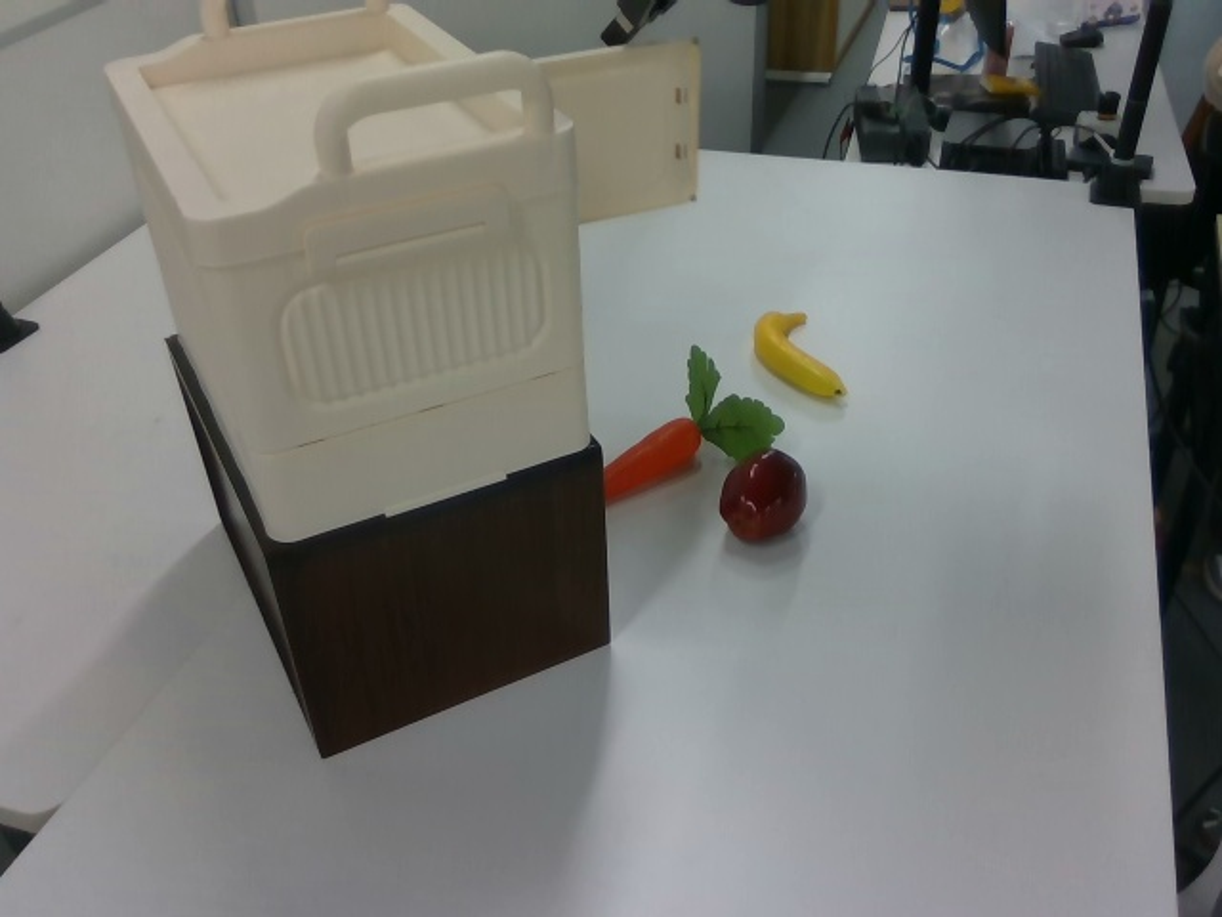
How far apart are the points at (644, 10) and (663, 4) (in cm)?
3.2
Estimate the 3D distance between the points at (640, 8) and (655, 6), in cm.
3.1
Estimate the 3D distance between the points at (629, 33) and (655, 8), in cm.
4.1
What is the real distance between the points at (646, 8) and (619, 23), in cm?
6.0
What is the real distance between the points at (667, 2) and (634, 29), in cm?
4.6
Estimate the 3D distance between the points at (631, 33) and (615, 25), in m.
0.015
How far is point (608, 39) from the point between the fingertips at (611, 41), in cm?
0.8
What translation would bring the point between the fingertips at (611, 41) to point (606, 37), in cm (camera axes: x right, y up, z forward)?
-0.5, 0.1, -0.7
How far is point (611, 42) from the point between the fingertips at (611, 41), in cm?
1.3
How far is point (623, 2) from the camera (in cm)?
101.2
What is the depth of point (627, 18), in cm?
104.0
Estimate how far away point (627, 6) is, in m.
1.017
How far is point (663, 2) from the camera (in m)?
1.015
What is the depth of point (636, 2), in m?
0.994
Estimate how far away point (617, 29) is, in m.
1.050
